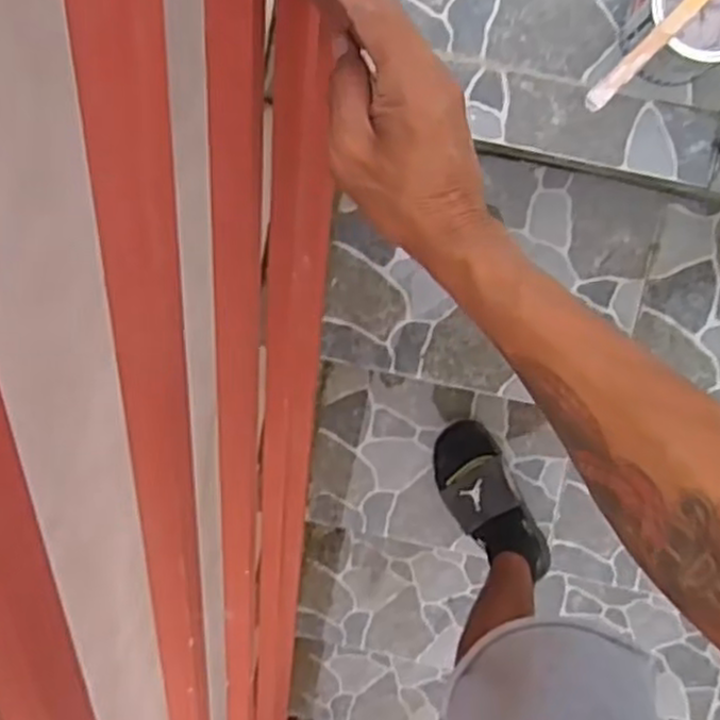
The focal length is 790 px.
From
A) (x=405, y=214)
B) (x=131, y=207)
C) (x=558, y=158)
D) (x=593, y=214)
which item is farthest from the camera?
(x=593, y=214)

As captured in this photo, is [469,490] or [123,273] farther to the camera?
[469,490]

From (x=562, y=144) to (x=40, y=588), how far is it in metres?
0.632

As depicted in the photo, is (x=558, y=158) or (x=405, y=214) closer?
(x=405, y=214)

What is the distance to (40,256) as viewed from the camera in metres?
0.446

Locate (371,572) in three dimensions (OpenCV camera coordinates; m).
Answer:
(0.026, 0.370, 1.439)

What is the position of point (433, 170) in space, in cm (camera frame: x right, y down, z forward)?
(3.6, -9.2, 37.2)

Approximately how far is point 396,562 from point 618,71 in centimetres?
101.8

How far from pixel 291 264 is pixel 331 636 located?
96.7 cm

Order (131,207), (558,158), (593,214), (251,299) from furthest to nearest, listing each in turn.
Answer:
(593,214)
(558,158)
(251,299)
(131,207)

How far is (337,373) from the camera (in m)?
1.205

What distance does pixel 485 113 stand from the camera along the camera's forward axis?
77.7 cm

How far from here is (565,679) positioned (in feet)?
2.049

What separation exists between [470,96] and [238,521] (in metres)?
0.465

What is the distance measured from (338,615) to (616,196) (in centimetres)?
90.8

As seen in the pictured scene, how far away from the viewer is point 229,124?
0.440m

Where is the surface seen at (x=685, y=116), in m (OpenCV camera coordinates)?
(0.326, -0.244, 0.745)

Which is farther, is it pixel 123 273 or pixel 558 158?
pixel 558 158

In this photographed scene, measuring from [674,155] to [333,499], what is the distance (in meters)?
0.722

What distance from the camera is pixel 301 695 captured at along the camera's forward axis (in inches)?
64.69

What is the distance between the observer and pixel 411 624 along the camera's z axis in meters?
1.448

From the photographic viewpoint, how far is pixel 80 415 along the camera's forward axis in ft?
1.748

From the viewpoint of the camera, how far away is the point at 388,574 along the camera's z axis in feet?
4.715
